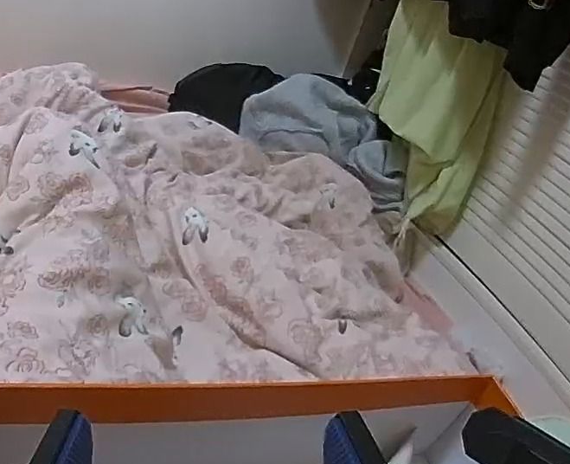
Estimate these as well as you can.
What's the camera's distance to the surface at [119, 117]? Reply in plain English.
The range from the camera to the surface at [119, 117] is 95.9 cm.
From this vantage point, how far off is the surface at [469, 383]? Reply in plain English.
From where the picture was taken, the surface at [469, 383] is about 25.0 cm away.
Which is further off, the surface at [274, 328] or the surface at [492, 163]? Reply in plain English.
In terms of distance to the camera, between the surface at [274, 328] and the surface at [492, 163] the larger belongs to the surface at [492, 163].
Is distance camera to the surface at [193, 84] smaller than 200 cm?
Yes
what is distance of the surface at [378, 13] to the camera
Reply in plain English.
Looking through the camera, the surface at [378, 13] is about 144.8 cm away.
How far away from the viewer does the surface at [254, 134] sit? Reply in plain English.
Looking through the camera, the surface at [254, 134] is about 128.4 cm away.
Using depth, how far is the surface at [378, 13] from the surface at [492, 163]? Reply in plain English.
The surface at [492, 163] lies at a distance from the surface at [378, 13] of about 64.5 cm.
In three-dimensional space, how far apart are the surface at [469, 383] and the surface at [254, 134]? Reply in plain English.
The surface at [469, 383] and the surface at [254, 134] sit about 109.2 cm from each other.
